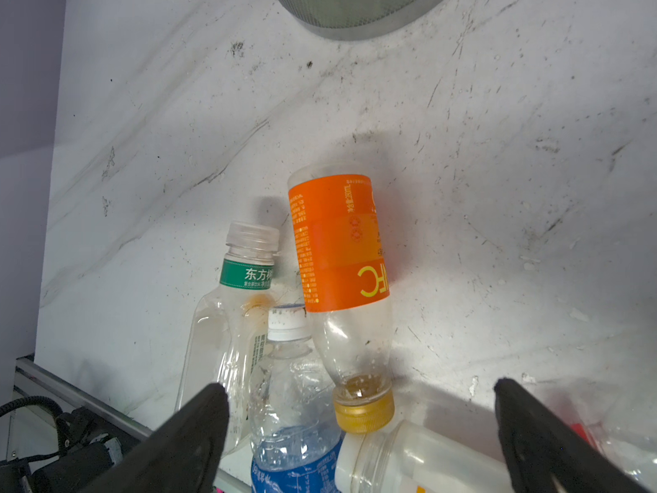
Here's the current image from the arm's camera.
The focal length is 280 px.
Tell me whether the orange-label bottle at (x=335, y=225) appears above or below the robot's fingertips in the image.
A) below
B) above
B
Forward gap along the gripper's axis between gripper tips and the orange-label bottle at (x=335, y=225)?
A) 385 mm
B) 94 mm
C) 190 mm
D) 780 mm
B
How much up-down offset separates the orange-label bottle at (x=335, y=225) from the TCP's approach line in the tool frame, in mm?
15 mm up
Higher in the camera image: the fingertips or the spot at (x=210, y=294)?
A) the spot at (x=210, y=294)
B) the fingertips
A
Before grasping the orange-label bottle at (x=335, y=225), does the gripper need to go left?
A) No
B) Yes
B
